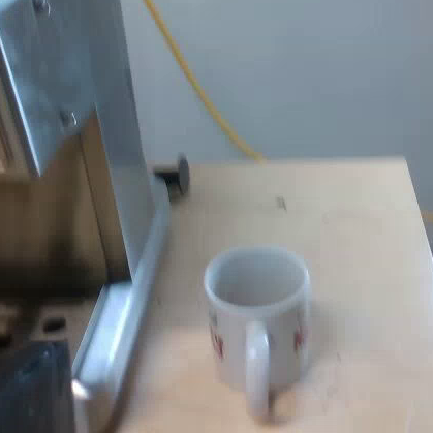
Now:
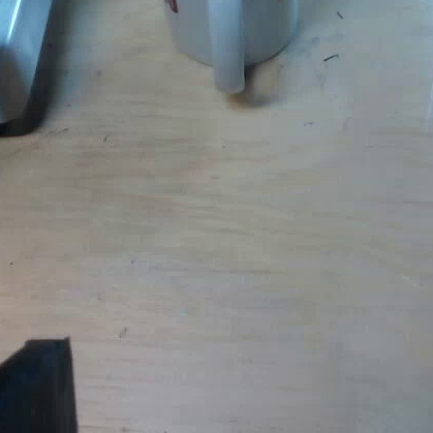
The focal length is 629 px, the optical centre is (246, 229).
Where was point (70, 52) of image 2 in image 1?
[140, 377]
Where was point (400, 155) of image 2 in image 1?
out of view
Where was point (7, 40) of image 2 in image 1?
[104, 377]
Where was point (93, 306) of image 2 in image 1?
out of view
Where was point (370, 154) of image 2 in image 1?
out of view
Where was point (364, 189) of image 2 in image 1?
out of view
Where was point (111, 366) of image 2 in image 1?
out of view
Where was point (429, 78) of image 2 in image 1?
[405, 410]
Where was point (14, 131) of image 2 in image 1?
out of view
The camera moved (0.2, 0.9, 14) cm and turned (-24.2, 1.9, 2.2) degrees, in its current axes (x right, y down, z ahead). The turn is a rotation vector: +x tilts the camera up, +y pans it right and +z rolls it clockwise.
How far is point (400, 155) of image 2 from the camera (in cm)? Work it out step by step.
In image 1: out of view, so can't triangulate
Estimated depth: about 33.5 cm
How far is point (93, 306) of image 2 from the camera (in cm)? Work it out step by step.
In image 1: out of view, so can't triangulate
Estimated depth: about 30.1 cm
